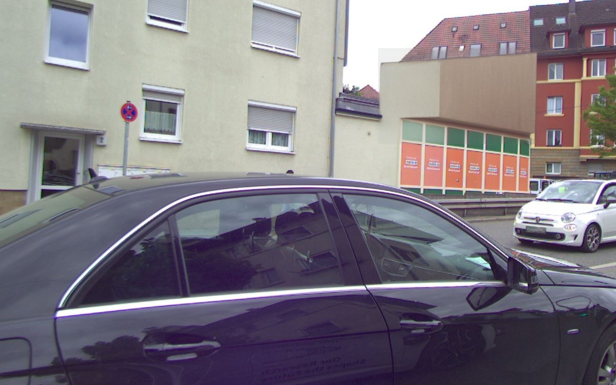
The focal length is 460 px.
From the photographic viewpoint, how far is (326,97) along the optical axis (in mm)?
14886

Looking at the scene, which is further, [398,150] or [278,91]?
[398,150]

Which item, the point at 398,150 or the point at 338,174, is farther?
the point at 398,150

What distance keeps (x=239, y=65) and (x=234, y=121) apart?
5.21 feet

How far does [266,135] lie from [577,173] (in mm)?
41462

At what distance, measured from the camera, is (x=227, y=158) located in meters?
13.2

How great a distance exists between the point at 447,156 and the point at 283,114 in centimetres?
728

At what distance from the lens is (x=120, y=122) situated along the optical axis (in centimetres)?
1178

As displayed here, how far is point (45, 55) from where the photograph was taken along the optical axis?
10970mm

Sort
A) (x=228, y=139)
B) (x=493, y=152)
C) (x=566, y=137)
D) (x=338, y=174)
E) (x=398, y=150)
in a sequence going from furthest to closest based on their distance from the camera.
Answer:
(x=566, y=137), (x=493, y=152), (x=398, y=150), (x=338, y=174), (x=228, y=139)

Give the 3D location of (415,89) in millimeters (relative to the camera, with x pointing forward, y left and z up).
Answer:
(51175, -12189, 11150)

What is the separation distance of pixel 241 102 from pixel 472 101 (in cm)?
4105

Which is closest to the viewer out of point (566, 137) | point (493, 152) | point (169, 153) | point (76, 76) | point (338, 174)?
point (76, 76)

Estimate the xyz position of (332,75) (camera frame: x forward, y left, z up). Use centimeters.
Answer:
(1486, -82, 366)

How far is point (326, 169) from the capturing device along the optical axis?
49.2ft

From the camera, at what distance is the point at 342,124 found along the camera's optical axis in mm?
15288

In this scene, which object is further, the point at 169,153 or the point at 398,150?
the point at 398,150

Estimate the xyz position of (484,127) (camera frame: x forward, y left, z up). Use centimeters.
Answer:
(1873, -735, 259)

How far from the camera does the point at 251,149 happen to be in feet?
44.6

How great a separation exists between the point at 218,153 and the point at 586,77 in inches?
1734

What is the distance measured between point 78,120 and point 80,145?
2.30 ft

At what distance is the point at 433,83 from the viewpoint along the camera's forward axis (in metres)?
50.4

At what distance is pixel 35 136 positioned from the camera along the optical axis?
1111 centimetres
